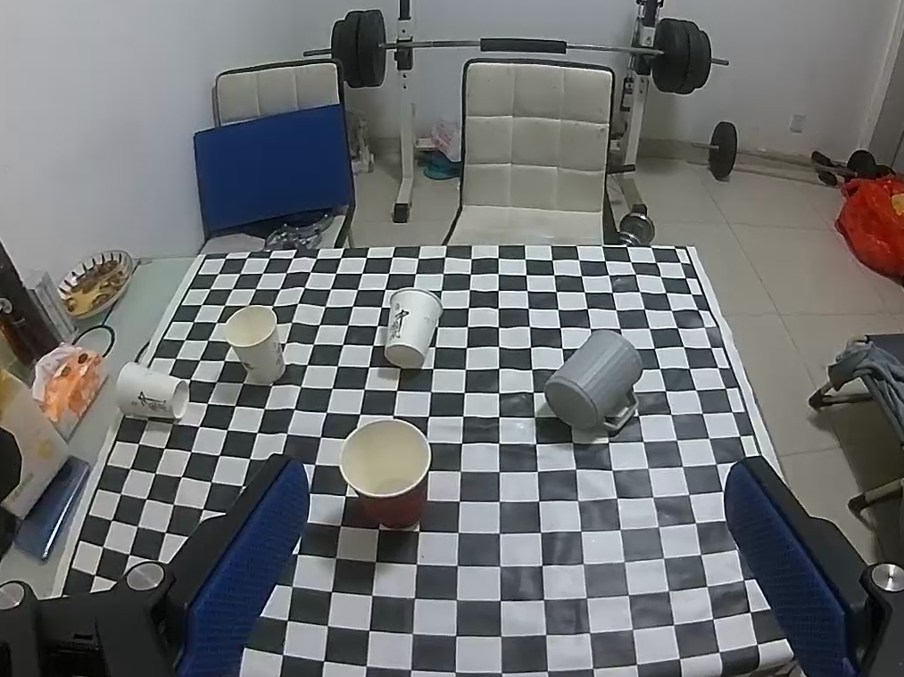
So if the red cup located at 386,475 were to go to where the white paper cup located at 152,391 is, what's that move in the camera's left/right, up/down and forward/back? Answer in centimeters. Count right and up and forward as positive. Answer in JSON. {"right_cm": -34.5, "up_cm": 5.4, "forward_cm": 9.1}
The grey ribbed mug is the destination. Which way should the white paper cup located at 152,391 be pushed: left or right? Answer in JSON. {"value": "right"}
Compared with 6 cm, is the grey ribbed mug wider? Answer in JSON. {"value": true}
